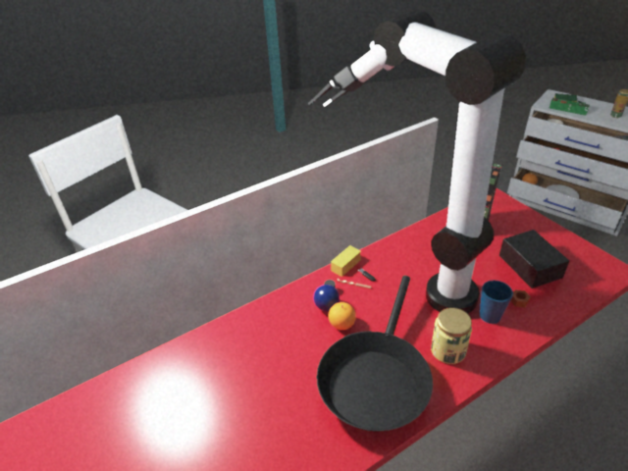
Estimate how far from the lens the nut located at [520, 295] is. Answer in metres. Answer in a sentence.
I'd estimate 1.24 m.
Give me the depth of the point at [368, 74]. Answer in metres. Answer in a sentence.
The depth is 1.18 m.
Determine whether the box located at [533, 258] is positioned farther from the camera than the pan located at [376, 376]. True or false?
true
From the point at [590, 160], how far is the box located at [533, 258] in metres? Tell me briefly.
Approximately 1.55 m.
the depth at the point at [529, 262] in metres? Tell me briefly.
Estimated at 1.25 m.
I want to know how far the point at [281, 352] is from the camera. Answer in metres. Answer in a sentence.
It's about 1.15 m away.
checking depth order, the point at [590, 160] or the point at [161, 419] nearer the camera? Tell me briefly.
The point at [161, 419], by the look of it.
